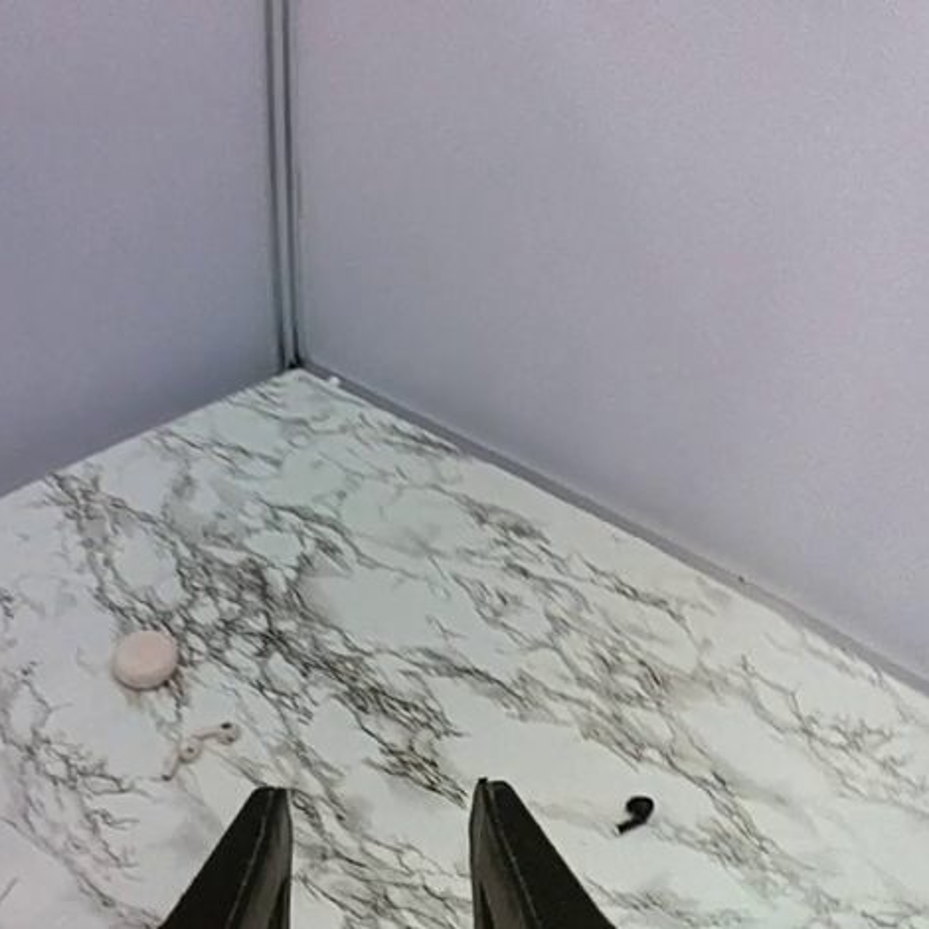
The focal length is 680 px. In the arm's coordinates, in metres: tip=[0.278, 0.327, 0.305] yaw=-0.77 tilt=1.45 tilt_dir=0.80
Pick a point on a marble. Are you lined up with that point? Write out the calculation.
Marble: at (418, 627)
Going straight down, the gripper lands: below the picture
Offset right in the picture ~ 0.034 m
Offset up in the picture ~ 0.317 m
Picture right, in the arm's axes = (cos(yaw), sin(yaw)) = (cos(-0.77), sin(-0.77)) = (0.718, -0.696)
Picture up, in the arm's axes = (-sin(yaw), cos(yaw)) = (0.696, 0.718)
Move = offset right * picture right + offset up * picture up = 0.034 * (0.718, -0.696) + 0.317 * (0.696, 0.718) = (0.245, 0.204) m
Target = tip + move = (0.278, 0.327) + (0.245, 0.204) = (0.523, 0.531) m
Length of the move = sqrt(0.245**2 + 0.204**2) = 0.319 m
Lined up (within 0.02 m)? 0.319 >= 0.02, so no
